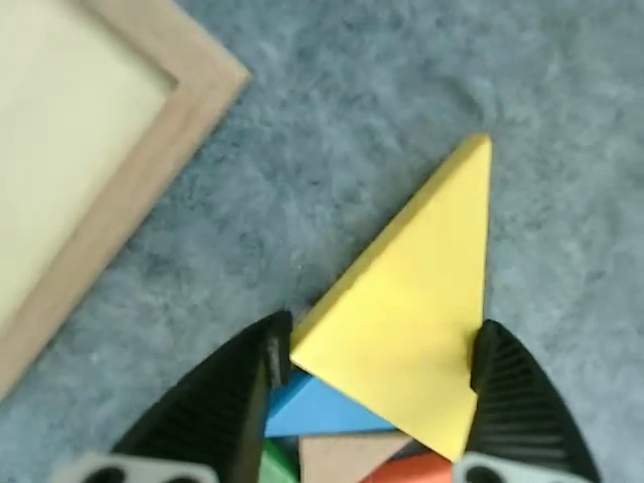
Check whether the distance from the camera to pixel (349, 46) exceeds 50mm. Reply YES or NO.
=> YES
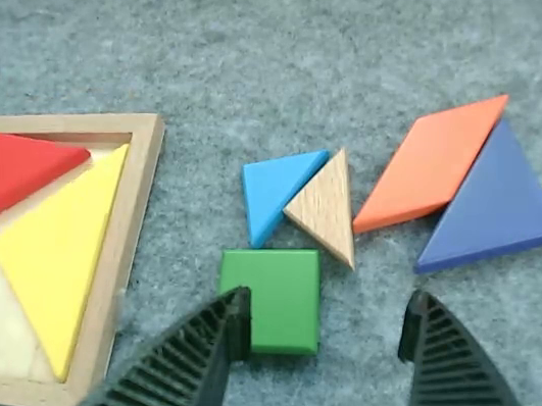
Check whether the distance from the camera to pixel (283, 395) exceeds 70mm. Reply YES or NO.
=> YES
